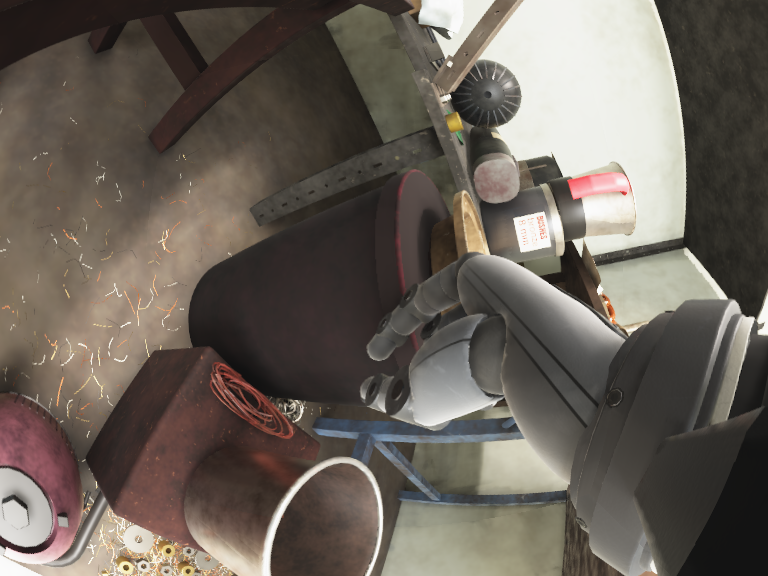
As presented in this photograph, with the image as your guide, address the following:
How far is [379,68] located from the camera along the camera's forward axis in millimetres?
1055

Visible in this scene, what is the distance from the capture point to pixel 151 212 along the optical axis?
0.352m

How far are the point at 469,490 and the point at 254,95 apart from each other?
4.093ft

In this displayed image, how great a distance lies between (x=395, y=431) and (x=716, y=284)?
1.563 m

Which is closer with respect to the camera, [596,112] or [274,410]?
[274,410]

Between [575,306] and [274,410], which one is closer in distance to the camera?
[575,306]

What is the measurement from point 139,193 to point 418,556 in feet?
3.592

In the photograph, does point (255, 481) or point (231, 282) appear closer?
point (255, 481)

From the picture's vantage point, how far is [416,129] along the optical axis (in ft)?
3.914

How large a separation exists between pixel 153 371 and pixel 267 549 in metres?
0.258

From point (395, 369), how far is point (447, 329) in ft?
0.510

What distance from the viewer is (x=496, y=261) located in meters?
0.111

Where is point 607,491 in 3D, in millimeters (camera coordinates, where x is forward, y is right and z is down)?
(33, 38, 34)

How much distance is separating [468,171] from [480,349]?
0.378 m

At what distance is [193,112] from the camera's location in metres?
0.308

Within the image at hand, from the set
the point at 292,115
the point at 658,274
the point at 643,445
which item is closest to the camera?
the point at 643,445

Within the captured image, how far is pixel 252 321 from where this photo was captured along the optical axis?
1.005ft

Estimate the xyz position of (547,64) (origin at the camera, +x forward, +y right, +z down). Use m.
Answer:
(0.859, 0.652, -0.892)

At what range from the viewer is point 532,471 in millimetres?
740

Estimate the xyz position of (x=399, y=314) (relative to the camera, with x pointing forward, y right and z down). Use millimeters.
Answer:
(174, 9, 15)

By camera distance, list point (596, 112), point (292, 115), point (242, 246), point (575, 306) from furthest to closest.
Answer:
point (596, 112) > point (292, 115) > point (242, 246) > point (575, 306)

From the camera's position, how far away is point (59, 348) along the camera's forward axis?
0.674 feet

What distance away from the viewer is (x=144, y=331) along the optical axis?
32.2 centimetres
